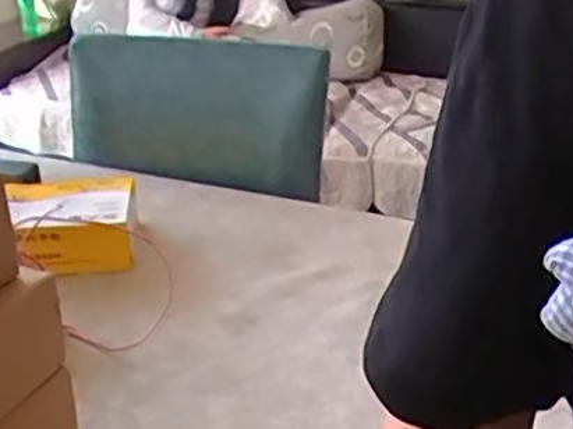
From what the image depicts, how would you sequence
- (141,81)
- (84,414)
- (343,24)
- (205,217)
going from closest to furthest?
(84,414)
(205,217)
(141,81)
(343,24)

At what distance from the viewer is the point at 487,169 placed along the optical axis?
28.0 centimetres

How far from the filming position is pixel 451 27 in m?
2.814

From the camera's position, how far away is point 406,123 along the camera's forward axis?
2.367 m

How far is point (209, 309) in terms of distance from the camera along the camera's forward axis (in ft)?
2.678

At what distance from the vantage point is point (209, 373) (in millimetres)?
732

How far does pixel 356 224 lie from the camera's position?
963 millimetres

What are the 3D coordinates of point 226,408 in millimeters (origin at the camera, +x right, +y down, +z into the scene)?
(-53, 171, 687)

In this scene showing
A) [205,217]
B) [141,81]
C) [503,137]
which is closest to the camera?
[503,137]

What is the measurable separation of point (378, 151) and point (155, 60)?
1209 mm

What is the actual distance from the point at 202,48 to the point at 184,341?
0.498 m

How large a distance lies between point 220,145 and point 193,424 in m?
0.549

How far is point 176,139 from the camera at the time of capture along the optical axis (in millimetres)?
1164

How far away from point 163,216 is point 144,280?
0.425ft

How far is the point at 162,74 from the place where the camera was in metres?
1.135

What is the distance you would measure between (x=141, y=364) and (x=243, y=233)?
266mm

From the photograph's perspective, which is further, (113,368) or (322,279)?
(322,279)

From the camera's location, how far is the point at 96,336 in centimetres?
77.2

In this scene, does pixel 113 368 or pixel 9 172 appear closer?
pixel 113 368

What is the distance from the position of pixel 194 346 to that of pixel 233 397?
0.090 m

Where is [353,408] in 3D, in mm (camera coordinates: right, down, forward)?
(58, 169, 682)

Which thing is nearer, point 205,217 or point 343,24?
point 205,217

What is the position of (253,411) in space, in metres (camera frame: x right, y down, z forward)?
(-0.030, 0.174, 0.688)
